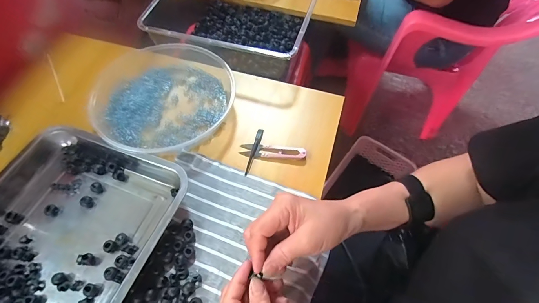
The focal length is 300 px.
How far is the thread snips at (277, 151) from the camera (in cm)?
46.7
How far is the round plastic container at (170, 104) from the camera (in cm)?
49.9
